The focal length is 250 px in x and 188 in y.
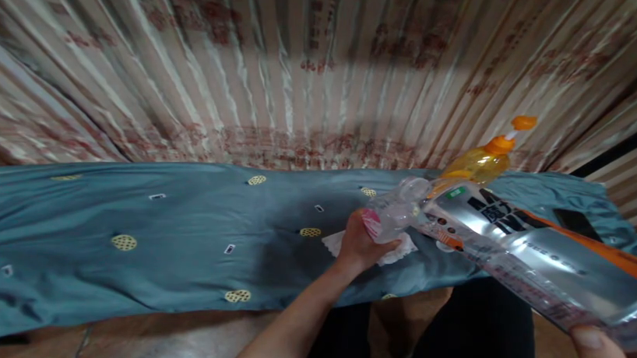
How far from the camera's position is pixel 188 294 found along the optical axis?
36.2cm

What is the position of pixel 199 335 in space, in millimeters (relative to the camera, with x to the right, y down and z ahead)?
(-331, 578, 658)

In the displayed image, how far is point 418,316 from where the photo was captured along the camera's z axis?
0.676 metres

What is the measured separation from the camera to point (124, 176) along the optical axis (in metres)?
0.540

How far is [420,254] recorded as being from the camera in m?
0.415

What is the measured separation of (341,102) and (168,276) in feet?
3.006

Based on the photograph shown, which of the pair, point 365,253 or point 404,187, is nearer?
point 404,187

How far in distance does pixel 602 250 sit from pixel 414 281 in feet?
0.983

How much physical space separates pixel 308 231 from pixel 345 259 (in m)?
0.140

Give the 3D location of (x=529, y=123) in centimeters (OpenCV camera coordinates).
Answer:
(29.1, -10.1, 32.8)

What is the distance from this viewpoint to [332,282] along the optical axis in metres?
0.306

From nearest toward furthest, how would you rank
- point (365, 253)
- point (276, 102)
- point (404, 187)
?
point (404, 187)
point (365, 253)
point (276, 102)

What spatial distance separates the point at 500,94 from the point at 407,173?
0.641 m

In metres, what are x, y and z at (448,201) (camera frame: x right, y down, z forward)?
(0.117, 0.026, 0.208)

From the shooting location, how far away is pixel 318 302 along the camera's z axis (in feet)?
0.925

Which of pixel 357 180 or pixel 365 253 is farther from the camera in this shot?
pixel 357 180

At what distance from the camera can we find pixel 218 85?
952 millimetres

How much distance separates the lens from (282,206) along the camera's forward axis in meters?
0.507

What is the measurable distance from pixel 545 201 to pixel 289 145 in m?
0.941

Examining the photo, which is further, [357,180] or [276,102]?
[276,102]

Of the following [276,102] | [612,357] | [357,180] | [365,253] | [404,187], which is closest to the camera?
[612,357]

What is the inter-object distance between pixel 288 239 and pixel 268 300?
5.33 inches

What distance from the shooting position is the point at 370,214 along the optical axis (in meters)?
0.342
